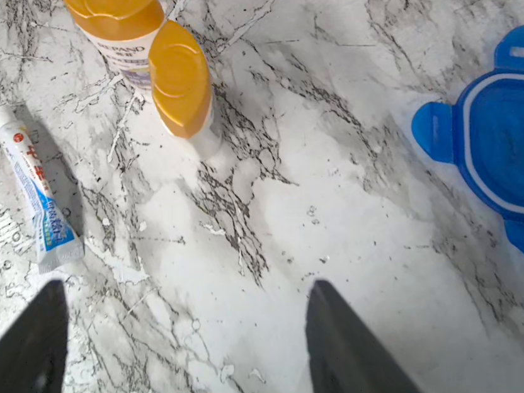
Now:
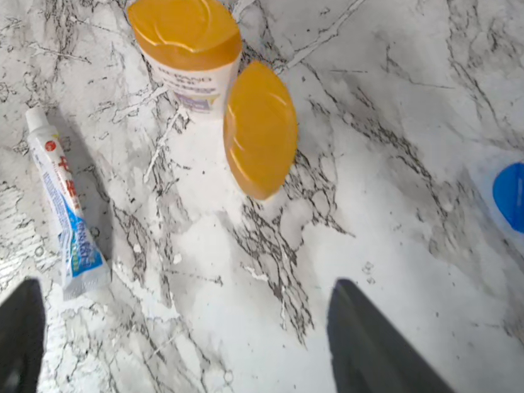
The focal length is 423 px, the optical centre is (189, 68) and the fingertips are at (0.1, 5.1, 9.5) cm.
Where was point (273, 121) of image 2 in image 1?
[185, 67]
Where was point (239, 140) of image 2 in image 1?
[160, 88]
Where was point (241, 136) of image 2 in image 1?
[161, 85]
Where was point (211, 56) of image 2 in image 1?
[136, 24]
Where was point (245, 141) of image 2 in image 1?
[165, 88]
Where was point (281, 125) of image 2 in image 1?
[192, 69]
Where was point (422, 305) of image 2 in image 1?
[361, 237]
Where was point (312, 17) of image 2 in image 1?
out of view
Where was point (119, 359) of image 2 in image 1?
[97, 324]
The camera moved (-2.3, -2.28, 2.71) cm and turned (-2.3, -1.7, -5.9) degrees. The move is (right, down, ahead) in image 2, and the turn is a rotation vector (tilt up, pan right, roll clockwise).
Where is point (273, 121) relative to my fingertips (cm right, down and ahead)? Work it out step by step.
Match in image 1: (185, 67)
Lens distortion: small
Corrected for the turn = (185, 67) rotated by (2.3, 1.7, 5.9) degrees = (199, 50)
Disparity in x = 199 - 273 = -74 px
Pixels from centre = 199 - 189 = 10 px
Depth = (focal length * move right - pixels from centre * move ahead) / disparity = (423 * (-2.3) - 10 * 2.71) / (-74) = (-972.9 - 27.1) / (-74) = -1000 / (-74) = 13.5 cm
Right of the camera = (x - centre x) * depth / focal length = (273 - 189) * 13.5 / 423 = 2.7 cm
Down from the camera = (y - centre y) * depth / focal length = (121 - 68) * 13.5 / 423 = 1.7 cm
Offset = (right, down, depth) - fingertips = (2.7, 1.7, 13.5) - (0.1, 5.1, 9.5) = (2.6, -3.4, 4.0) cm
If I closed now, would that point be between the fingertips? no
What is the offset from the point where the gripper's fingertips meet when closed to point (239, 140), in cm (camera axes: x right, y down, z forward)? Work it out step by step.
Match in image 1: (160, 88)
Lens distortion: small
Corrected for the turn = (160, 88) rotated by (2.3, 1.7, 5.9) degrees = (172, 69)
Disparity in y = 69 - 140 = -71 px
Pixels from centre = 69 - 68 = 1 px
Depth = (focal length * move down - pixels from centre * move ahead) / disparity = (423 * (-2.28) - 1 * 2.71) / (-71) = (-964.44 - 2.71) / (-71) = -967.15 / (-71) = 13.6 cm
Right of the camera = (x - centre x) * depth / focal length = (239 - 189) * 13.6 / 423 = 1.6 cm
Down from the camera = (y - centre y) * depth / focal length = (140 - 68) * 13.6 / 423 = 2.3 cm
Offset = (right, down, depth) - fingertips = (1.6, 2.3, 13.6) - (0.1, 5.1, 9.5) = (1.5, -2.8, 4.1) cm
If I closed now, would that point be between the fingertips? no
